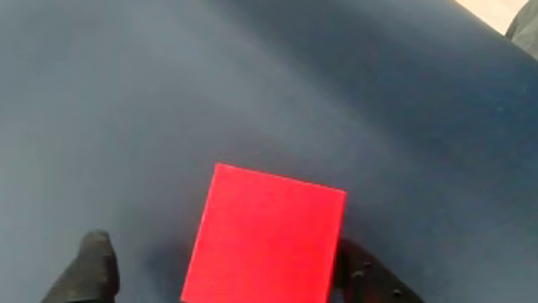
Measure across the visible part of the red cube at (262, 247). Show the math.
Physical size ≈ 3.9 cm
Opposite edges: (198, 231), (334, 265)
Size in pixels = √((334 - 198)² + (265 - 231)²) = 140 px
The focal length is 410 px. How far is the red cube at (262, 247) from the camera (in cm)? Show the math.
Distance from the camera = focal length · physical size / size in pixels = 410 · 3.9 / 140 = 11.4 cm
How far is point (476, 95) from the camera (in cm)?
15.6
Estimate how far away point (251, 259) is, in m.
0.12
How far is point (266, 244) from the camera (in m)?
0.12
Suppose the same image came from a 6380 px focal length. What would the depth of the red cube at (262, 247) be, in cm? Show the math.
Distance from the camera = focal length · physical size / size in pixels = 6380 · 3.9 / 140 = 177.7 cm
